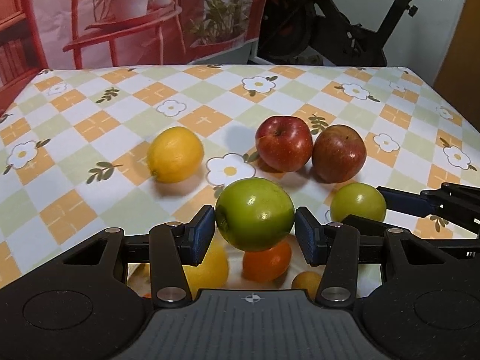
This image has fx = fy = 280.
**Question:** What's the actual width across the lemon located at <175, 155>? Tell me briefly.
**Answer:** About 2.4 inches, judging by the image.

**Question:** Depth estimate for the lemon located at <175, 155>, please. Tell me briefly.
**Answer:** Roughly 10.5 inches from the viewpoint.

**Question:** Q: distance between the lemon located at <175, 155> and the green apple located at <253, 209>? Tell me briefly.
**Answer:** I get 6.0 inches.

